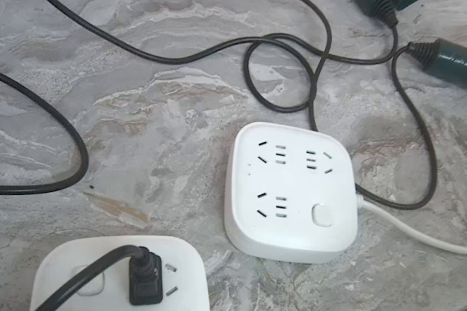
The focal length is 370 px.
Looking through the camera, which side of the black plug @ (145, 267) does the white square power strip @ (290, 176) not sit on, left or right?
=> left
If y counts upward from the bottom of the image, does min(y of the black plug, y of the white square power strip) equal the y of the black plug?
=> yes
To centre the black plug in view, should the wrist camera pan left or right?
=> left
